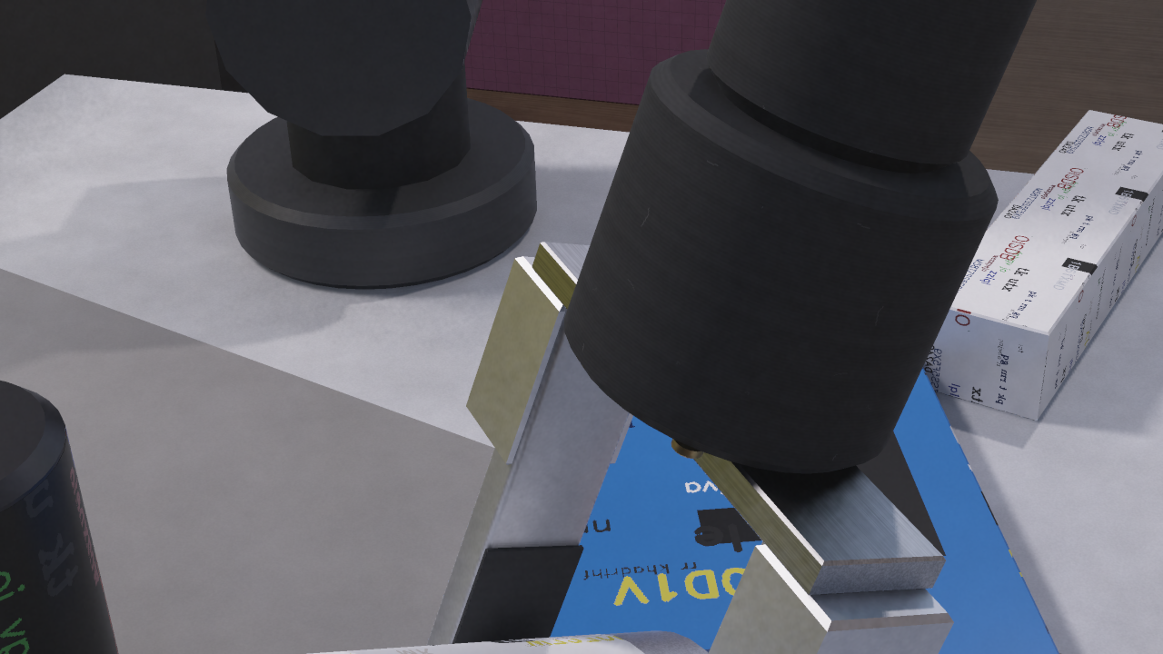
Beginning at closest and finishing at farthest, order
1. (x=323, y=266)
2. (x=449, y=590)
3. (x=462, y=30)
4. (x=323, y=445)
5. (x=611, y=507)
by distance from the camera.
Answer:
(x=449, y=590) < (x=611, y=507) < (x=323, y=445) < (x=462, y=30) < (x=323, y=266)

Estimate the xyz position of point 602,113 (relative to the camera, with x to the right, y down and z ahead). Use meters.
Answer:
(0.036, -0.362, 2.813)

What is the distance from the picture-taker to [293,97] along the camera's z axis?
0.67 meters

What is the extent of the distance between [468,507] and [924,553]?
1.138 ft

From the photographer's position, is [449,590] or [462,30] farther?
[462,30]

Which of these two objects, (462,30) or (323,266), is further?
(323,266)

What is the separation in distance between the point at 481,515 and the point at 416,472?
0.28 metres

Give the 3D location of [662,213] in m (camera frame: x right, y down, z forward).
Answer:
(0.012, -0.016, 0.235)

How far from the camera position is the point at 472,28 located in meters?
0.68

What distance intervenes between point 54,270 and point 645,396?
0.55 meters

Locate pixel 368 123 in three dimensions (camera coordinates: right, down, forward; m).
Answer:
(-0.087, -0.083, 0.675)

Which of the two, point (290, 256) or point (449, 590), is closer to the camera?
point (449, 590)

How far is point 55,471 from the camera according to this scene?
0.40m

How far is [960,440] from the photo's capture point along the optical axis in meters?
0.60

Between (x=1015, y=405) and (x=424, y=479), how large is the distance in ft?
0.72

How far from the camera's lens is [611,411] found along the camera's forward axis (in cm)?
30.4

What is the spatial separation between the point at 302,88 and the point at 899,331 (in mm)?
470

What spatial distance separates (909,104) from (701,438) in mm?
56

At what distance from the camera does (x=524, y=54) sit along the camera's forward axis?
284.8 centimetres

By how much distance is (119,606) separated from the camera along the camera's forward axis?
0.53 m

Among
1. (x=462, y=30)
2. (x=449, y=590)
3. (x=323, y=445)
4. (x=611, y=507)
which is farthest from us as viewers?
(x=462, y=30)

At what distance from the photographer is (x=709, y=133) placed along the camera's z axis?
0.23 m

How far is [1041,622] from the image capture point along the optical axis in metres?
0.49
